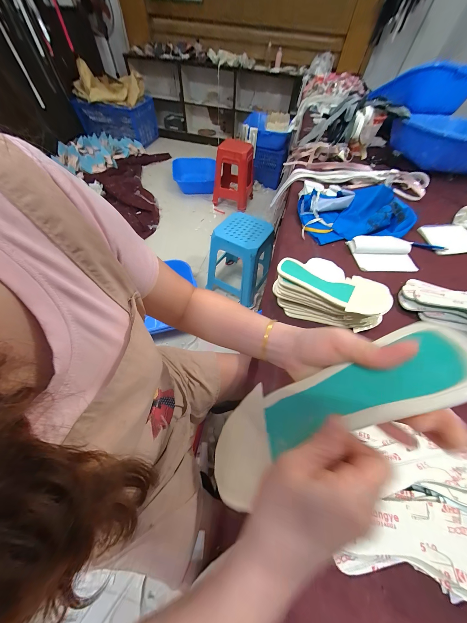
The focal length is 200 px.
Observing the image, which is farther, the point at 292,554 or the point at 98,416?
the point at 98,416

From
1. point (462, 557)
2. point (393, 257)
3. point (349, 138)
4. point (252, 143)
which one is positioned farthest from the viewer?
point (252, 143)

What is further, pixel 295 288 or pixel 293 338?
pixel 295 288

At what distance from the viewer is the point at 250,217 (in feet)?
3.839

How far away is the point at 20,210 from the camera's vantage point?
0.137 m

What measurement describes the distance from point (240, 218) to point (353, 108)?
0.813 m

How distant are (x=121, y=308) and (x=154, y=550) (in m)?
0.436

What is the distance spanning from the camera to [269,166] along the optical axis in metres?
2.134

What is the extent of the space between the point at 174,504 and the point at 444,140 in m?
1.751

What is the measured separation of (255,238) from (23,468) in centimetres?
113.0

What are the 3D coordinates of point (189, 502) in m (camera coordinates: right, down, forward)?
(-0.086, 0.374, 0.384)

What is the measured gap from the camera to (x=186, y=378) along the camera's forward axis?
484mm

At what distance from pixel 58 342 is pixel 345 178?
1271 millimetres

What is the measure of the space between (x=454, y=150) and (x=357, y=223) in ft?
2.685

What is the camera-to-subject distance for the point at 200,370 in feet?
1.642

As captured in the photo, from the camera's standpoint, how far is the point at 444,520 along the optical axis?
0.919ft

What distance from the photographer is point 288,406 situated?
206mm

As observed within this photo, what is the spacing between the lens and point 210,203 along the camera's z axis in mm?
2005

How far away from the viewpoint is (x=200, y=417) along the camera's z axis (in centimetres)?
51.9

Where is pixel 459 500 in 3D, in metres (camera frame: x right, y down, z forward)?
(0.342, 0.285, 0.296)

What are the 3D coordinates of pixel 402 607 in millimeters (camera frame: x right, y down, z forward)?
(240, 420, 278)

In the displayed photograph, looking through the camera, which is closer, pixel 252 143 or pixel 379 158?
pixel 379 158

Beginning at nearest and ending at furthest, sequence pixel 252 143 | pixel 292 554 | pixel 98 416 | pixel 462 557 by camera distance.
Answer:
pixel 292 554 < pixel 98 416 < pixel 462 557 < pixel 252 143
